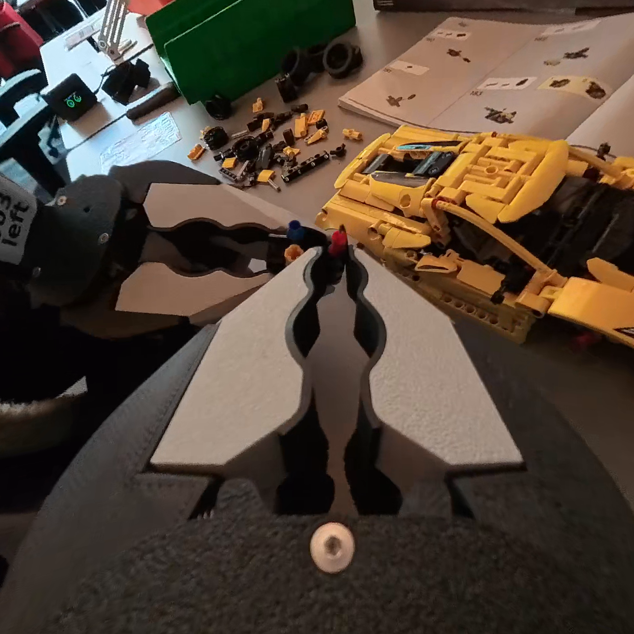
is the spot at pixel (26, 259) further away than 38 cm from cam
no
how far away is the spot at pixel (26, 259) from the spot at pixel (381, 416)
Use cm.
21.1 cm
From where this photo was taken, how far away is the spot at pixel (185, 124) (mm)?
559 mm
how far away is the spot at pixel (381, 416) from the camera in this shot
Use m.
0.073 m
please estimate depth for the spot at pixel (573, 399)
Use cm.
19.1 cm
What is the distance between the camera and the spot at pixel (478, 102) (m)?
0.328 m
